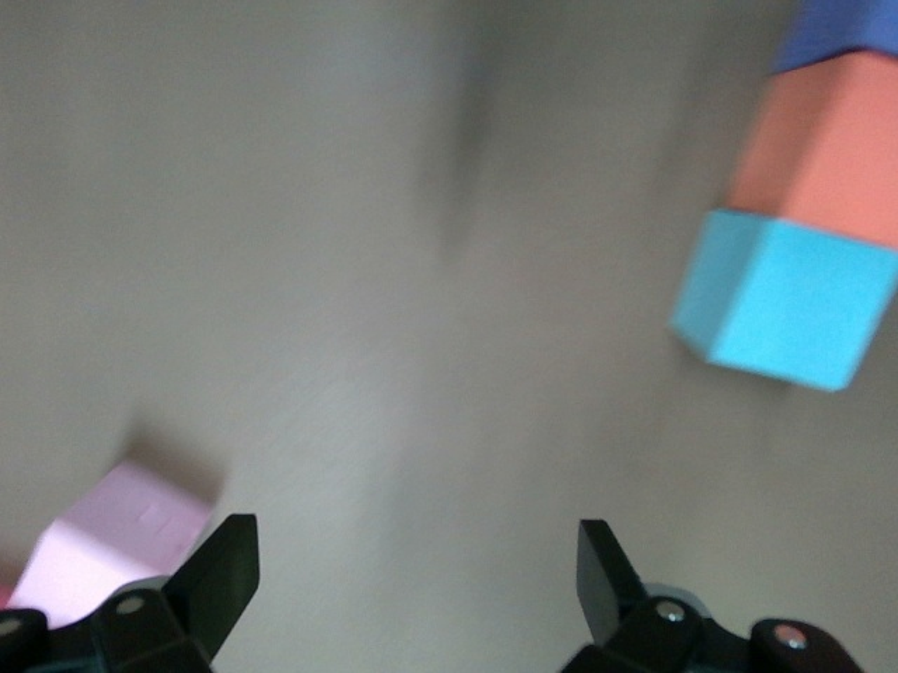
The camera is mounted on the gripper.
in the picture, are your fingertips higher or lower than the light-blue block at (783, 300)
The fingertips are lower in the picture.
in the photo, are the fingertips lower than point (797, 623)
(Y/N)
N.
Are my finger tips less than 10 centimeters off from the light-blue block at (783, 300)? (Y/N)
N.
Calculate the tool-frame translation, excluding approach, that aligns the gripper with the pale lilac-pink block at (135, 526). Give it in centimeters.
It's 16.7 centimeters left and 5.2 centimeters down.
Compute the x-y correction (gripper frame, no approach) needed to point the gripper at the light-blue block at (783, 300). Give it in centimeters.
You'd move 14.5 centimeters right and 7.4 centimeters up.
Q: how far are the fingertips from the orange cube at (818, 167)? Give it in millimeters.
202 millimeters away.
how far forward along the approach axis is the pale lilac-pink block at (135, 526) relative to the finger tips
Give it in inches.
Approx. 5.2 inches.
